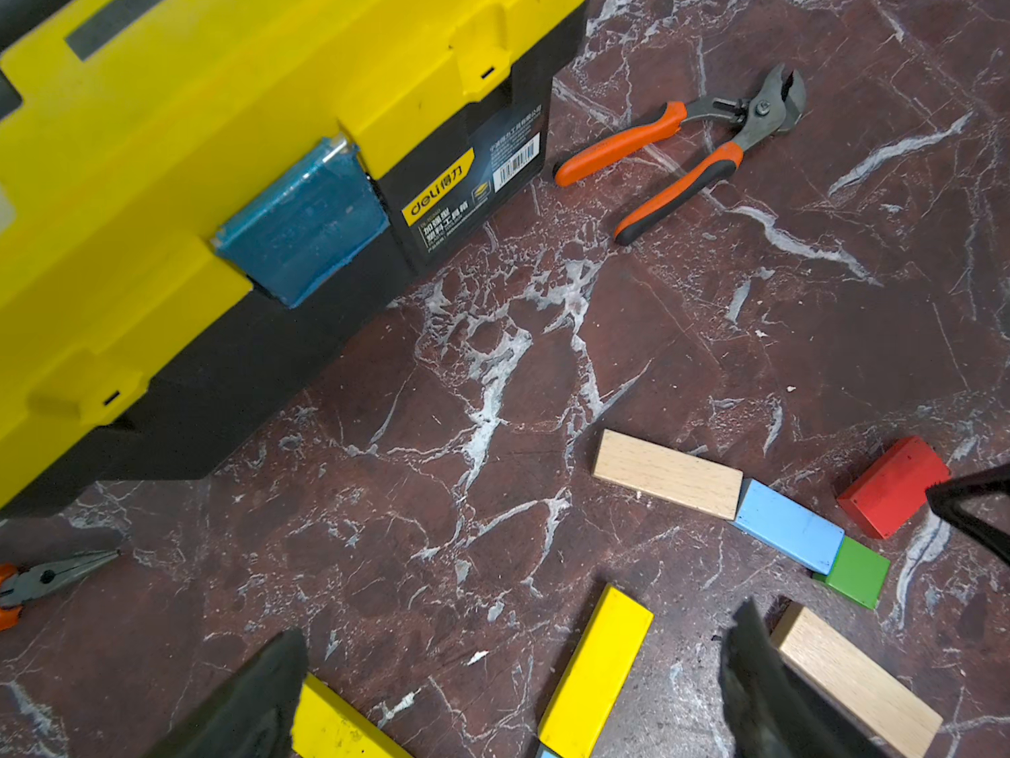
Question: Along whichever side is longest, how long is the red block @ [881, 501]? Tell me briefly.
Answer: around 0.065 m

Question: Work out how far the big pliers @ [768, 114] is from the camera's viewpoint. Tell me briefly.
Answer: About 0.337 m.

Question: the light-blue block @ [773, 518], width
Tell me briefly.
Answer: Close to 0.030 m.

